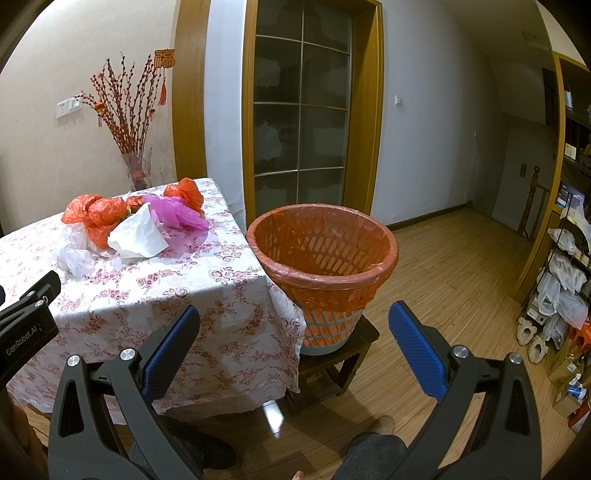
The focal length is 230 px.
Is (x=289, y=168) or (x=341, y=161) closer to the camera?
(x=289, y=168)

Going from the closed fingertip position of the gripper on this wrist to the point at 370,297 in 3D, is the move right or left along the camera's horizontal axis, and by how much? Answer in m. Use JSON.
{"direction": "right", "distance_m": 0.119}

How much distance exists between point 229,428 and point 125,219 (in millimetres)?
830

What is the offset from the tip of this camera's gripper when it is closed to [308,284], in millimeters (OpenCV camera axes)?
(17, 23, 180)

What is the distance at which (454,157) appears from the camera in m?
2.214

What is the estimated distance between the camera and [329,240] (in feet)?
1.865

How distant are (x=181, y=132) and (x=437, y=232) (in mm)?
2508

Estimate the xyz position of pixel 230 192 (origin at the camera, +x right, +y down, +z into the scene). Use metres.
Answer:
(-0.362, -0.266, 1.226)

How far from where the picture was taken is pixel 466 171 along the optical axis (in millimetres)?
2525

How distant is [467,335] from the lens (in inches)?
38.45

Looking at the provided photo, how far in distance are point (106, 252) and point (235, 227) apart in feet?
0.833

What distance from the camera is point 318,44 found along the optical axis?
1.232 meters

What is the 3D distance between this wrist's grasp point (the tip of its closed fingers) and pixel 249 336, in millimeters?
248

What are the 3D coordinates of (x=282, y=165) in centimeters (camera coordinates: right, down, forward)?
(-9.5, -54.7, 161.5)

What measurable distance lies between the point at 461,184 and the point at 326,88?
2.460 meters

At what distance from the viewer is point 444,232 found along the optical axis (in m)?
2.158

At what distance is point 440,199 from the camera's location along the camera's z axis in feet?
7.891

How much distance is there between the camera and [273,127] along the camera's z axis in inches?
56.74

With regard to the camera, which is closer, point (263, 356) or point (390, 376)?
point (263, 356)

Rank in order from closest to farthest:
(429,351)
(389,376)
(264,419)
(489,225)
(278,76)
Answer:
(429,351) < (264,419) < (389,376) < (278,76) < (489,225)

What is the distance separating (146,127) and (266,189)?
1054 mm

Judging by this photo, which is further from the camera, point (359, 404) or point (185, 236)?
point (359, 404)

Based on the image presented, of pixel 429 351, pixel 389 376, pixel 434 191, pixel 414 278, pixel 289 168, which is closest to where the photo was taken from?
pixel 429 351

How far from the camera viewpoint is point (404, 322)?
3.58 inches

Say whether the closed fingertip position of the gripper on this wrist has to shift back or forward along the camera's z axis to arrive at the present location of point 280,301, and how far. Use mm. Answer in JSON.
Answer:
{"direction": "forward", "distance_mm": 179}

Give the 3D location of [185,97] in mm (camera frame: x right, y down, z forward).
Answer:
(-533, -694, 854)

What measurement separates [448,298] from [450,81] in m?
2.329
